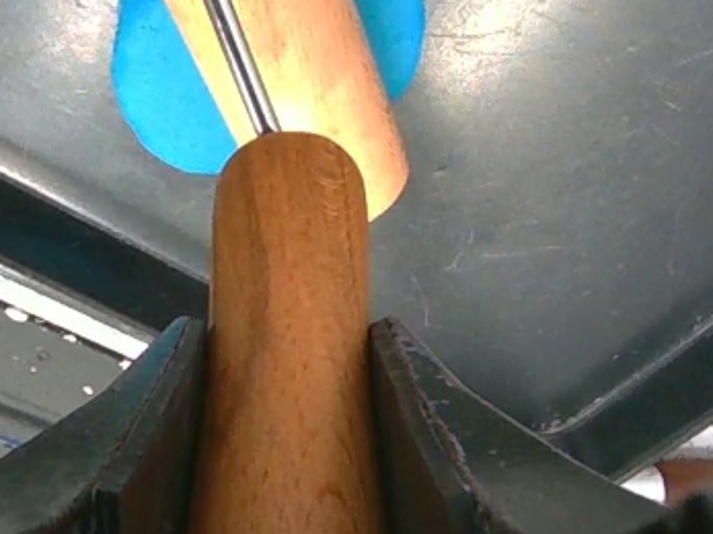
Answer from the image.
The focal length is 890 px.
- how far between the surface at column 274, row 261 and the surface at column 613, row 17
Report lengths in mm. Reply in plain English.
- Around 156 millimeters.
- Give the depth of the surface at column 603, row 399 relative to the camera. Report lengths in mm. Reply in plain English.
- Roughly 358 millimeters from the viewpoint.
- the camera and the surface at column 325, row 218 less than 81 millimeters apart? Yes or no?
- no
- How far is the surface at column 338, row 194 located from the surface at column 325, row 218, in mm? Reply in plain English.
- Looks like 7 millimeters.
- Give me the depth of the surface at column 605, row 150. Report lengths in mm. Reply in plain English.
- It's 279 millimeters away.
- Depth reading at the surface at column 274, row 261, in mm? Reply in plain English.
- 136 millimeters.
